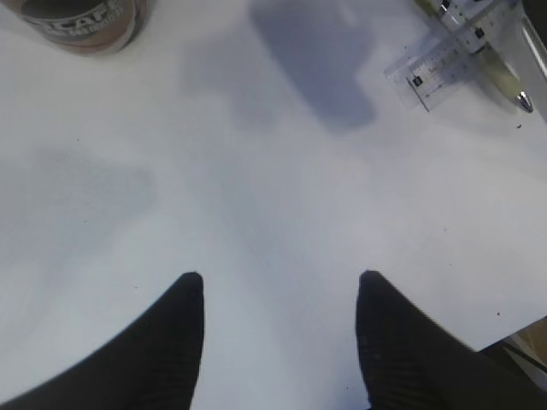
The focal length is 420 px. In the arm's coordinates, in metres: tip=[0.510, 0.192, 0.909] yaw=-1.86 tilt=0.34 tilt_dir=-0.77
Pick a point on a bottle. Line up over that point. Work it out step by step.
Bottle: pixel (82, 26)
Where the gripper would land: (241, 228)
Error right in the picture ≈ -0.074 m
Error up in the picture ≈ 0.098 m
Picture right, in the arm's axes = (cos(yaw), sin(yaw)) = (cos(-1.86), sin(-1.86)) = (-0.285, -0.958)
Picture up, in the arm's axes = (-sin(yaw), cos(yaw)) = (0.958, -0.285)
Move = error right × picture right + error up × picture up = -0.074 × (-0.285, -0.958) + 0.098 × (0.958, -0.285) = (0.115, 0.043) m
Goal = tip + move = (0.510, 0.192) + (0.115, 0.043) = (0.625, 0.235) m
Length of the move = √(0.115² + 0.043²) = 0.123 m
Lined up already (within 0.02 m)? 0.123 ≥ 0.02, so no
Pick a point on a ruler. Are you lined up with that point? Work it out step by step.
Ruler: pixel (438, 66)
Where the gripper would land: (241, 228)
Error right in the picture ≈ 0.123 m
Error up in the picture ≈ 0.101 m
Picture right, in the arm's axes = (cos(yaw), sin(yaw)) = (cos(-1.86), sin(-1.86)) = (-0.285, -0.958)
Picture up, in the arm's axes = (-sin(yaw), cos(yaw)) = (0.958, -0.285)
Move = error right × picture right + error up × picture up = 0.123 × (-0.285, -0.958) + 0.101 × (0.958, -0.285) = (0.062, -0.147) m
Goal = tip + move = (0.510, 0.192) + (0.062, -0.147) = (0.572, 0.045) m
Length of the move = √(0.062² + (-0.147)²) = 0.160 m
Lined up (within 0.02 m)? 0.160 ≥ 0.02, so no
